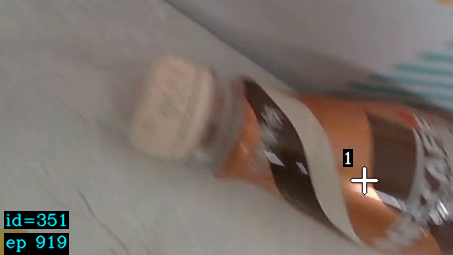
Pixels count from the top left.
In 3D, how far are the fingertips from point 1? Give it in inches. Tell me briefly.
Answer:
Measured from the fingertips, point 1 is 2.4 in away.
